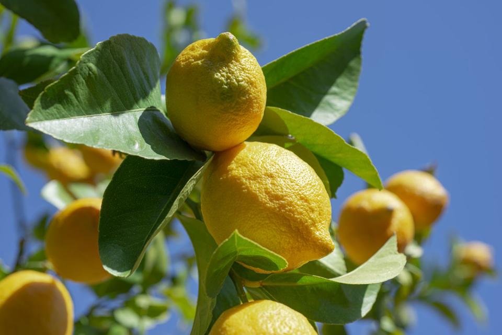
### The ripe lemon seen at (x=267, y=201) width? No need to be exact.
0.06 m

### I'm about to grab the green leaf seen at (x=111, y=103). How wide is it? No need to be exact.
0.06 m

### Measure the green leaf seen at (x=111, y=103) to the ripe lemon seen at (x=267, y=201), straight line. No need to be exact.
0.10 m

